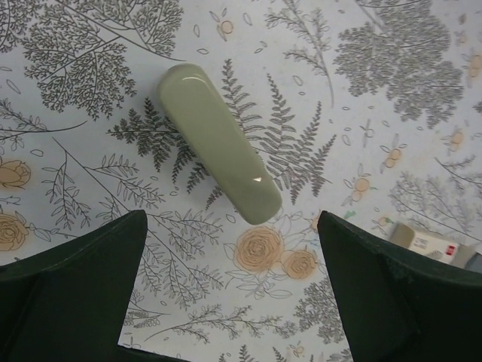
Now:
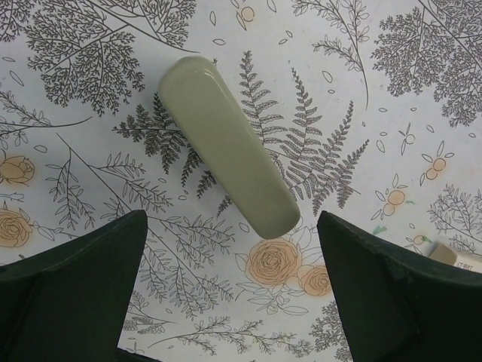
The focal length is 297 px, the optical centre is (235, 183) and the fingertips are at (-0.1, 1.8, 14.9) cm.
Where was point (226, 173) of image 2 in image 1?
[220, 168]
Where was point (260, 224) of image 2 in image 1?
[251, 215]
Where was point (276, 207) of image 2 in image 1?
[262, 199]
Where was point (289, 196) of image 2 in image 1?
[274, 188]
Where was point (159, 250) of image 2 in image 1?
[153, 244]
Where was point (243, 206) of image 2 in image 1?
[235, 198]
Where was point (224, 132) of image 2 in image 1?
[214, 129]
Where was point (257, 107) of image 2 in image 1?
[239, 108]
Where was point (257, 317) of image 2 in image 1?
[246, 302]
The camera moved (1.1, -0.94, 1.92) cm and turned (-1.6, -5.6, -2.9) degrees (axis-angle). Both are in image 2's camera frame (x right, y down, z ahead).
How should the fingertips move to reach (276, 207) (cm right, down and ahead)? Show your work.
Same point in image 1: (262, 199)
Lens distortion: small
With the camera's turn undone = (262, 199) rotated by (1.6, 5.6, 2.9) degrees = (291, 193)
Disparity in x = 291 - 276 = 15 px
Pixels from centre = 291 - 235 = 56 px
Depth = (focal length * move right - pixels from centre * move ahead) / disparity = (297 * 1.1 - 56 * 1.92) / 15 = (326.7 - 107.52) / 15 = 219.18 / 15 = 14.6 cm
Right of the camera = (x - centre x) * depth / focal length = (276 - 235) * 14.6 / 297 = 2.0 cm
Down from the camera = (y - centre y) * depth / focal length = (207 - 183) * 14.6 / 297 = 1.2 cm
Offset = (right, down, depth) - fingertips = (2.0, 1.2, 14.6) - (-0.1, 1.8, 14.9) = (2.1, -0.6, -0.3) cm
Would closing now pinch that exact spot? maybe
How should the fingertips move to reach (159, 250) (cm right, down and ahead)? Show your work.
Same point in image 1: (153, 244)
Lens distortion: small
With the camera's turn undone = (153, 244) rotated by (1.6, 5.6, 2.9) degrees = (181, 231)
Disparity in x = 181 - 159 = 22 px
Pixels from centre = 181 - 235 = -54 px
Depth = (focal length * move right - pixels from centre * move ahead) / disparity = (297 * 1.1 - (-54) * 1.92) / 22 = (326.7 - (-103.68)) / 22 = 430.38 / 22 = 19.6 cm
Right of the camera = (x - centre x) * depth / focal length = (159 - 235) * 19.6 / 297 = -5.0 cm
Down from the camera = (y - centre y) * depth / focal length = (250 - 183) * 19.6 / 297 = 4.4 cm
Offset = (right, down, depth) - fingertips = (-5.0, 4.4, 19.6) - (-0.1, 1.8, 14.9) = (-4.9, 2.6, 4.7) cm
Would closing now pinch that exact spot? no
